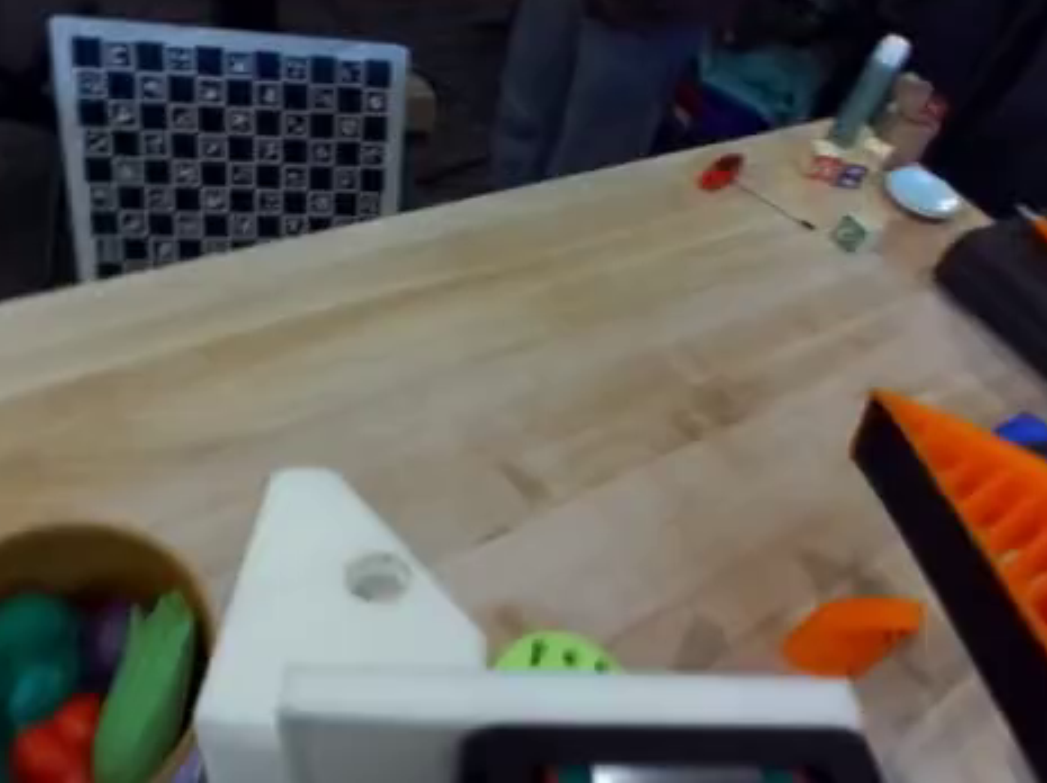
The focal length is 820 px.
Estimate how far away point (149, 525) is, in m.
0.507
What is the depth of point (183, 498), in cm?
52.3
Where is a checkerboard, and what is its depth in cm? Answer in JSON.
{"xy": [228, 138], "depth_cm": 159.0}
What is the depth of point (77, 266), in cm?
177.5
